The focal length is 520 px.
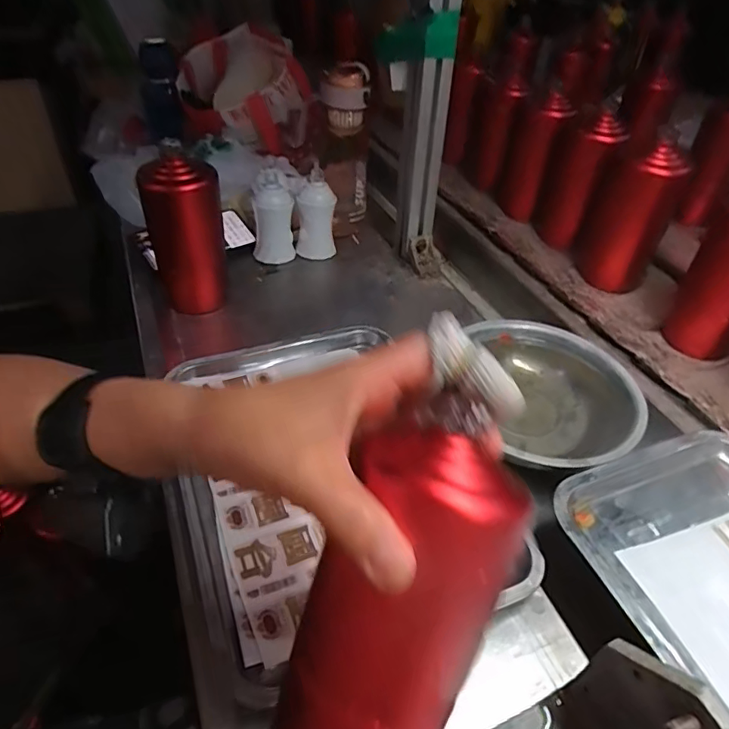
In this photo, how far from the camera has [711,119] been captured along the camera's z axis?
81.8 centimetres

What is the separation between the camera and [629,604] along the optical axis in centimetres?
35.0

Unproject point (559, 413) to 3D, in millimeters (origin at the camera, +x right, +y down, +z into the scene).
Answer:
(209, 52, 556)

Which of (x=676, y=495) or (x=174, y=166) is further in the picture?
(x=174, y=166)

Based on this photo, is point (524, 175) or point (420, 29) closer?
point (420, 29)

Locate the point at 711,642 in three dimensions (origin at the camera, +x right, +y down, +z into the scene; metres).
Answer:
(0.236, 0.189, 0.355)

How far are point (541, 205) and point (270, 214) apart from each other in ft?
1.427

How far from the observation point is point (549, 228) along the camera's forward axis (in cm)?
81.4

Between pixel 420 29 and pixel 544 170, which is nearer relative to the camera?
pixel 420 29

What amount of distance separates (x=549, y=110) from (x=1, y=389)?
0.784 metres

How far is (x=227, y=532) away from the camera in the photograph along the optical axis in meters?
0.435

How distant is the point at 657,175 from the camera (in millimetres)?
627

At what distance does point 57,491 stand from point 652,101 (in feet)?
3.676

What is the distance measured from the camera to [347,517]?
199 millimetres

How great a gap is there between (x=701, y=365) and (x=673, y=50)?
1283 millimetres

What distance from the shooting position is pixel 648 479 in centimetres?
44.3

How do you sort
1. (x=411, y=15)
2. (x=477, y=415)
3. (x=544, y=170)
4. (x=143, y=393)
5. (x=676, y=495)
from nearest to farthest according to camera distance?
(x=477, y=415)
(x=143, y=393)
(x=676, y=495)
(x=411, y=15)
(x=544, y=170)

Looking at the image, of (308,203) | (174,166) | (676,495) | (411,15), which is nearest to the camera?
(676,495)

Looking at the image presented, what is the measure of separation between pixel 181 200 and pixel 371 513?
45.8 centimetres

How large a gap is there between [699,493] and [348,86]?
25.79 inches

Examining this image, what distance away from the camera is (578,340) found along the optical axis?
0.581 metres

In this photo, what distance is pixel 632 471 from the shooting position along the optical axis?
446 mm

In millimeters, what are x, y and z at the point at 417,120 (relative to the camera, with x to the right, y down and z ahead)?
(70, -321, 687)
